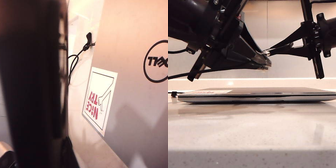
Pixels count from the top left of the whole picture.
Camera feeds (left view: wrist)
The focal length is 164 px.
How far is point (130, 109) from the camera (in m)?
0.184
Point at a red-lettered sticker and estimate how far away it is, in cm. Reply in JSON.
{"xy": [99, 100], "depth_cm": 25.6}
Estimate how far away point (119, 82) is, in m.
0.211
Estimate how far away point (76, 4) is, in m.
0.561
